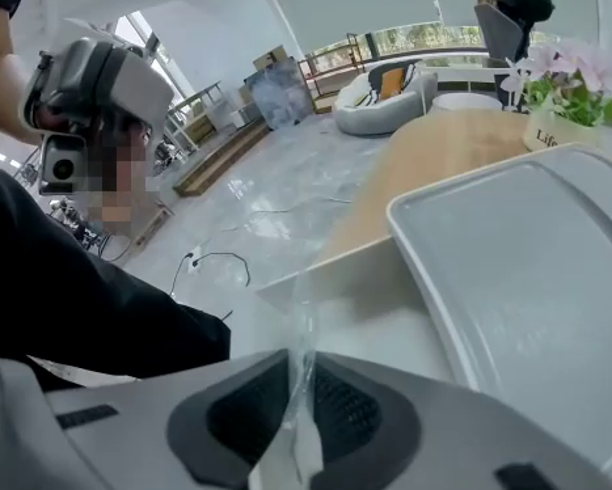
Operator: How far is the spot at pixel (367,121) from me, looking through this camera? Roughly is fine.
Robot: Approximately 139 cm
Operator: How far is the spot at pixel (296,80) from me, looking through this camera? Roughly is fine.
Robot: Approximately 230 cm
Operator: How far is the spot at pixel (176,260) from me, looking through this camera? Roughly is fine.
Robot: Approximately 142 cm
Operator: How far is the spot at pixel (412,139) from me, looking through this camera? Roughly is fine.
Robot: Approximately 36 cm
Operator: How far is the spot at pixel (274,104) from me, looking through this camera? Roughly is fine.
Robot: Approximately 246 cm
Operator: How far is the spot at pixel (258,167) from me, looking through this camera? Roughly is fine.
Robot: Approximately 196 cm
